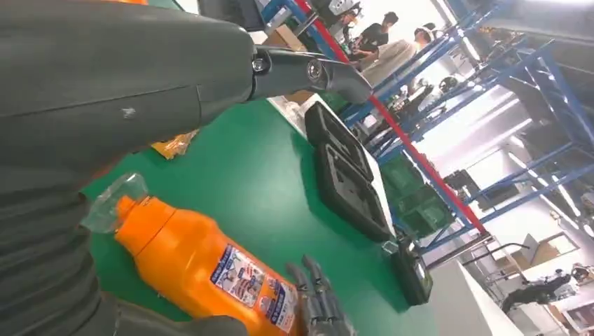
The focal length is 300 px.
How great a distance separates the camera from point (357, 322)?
1.704ft

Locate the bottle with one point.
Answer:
[203, 269]
